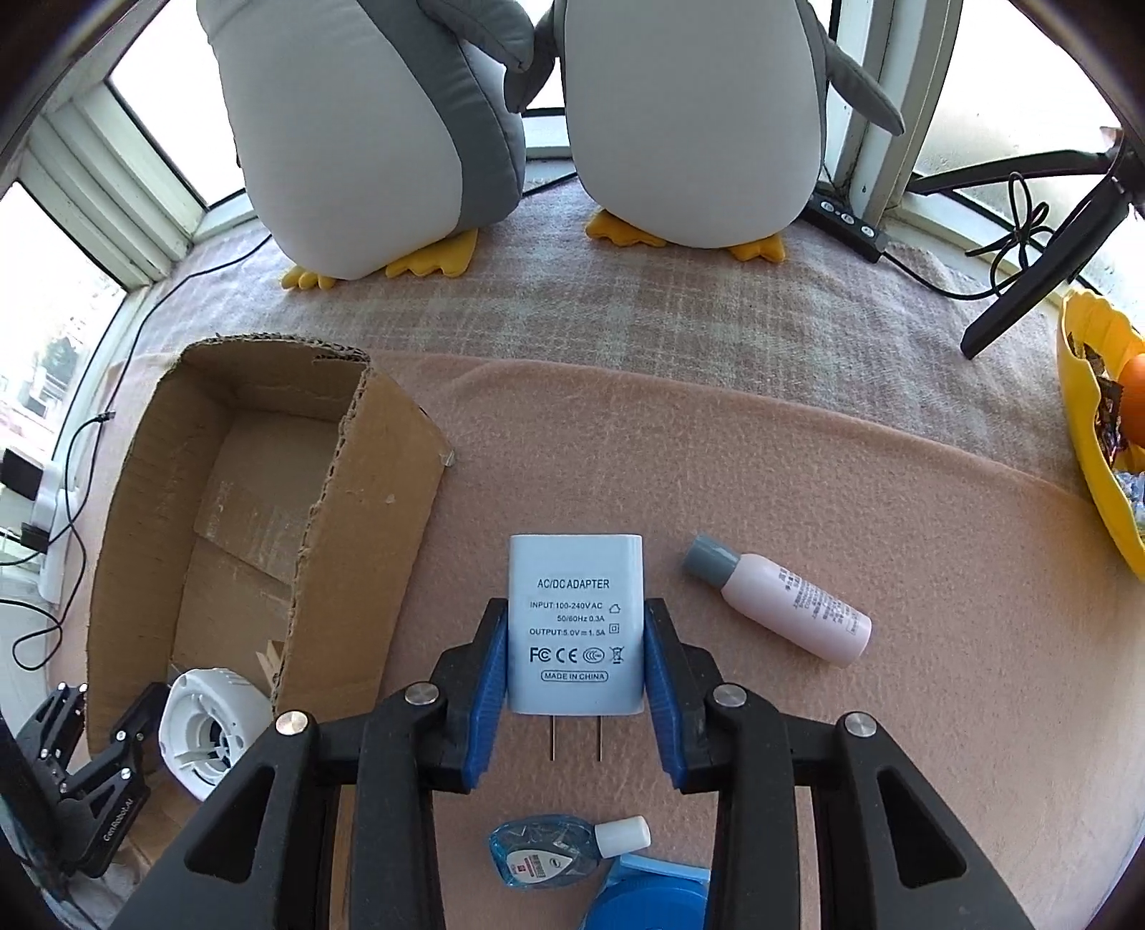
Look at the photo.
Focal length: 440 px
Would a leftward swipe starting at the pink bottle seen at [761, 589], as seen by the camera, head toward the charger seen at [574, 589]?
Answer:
yes
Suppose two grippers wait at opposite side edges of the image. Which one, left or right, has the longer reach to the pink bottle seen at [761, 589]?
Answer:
left
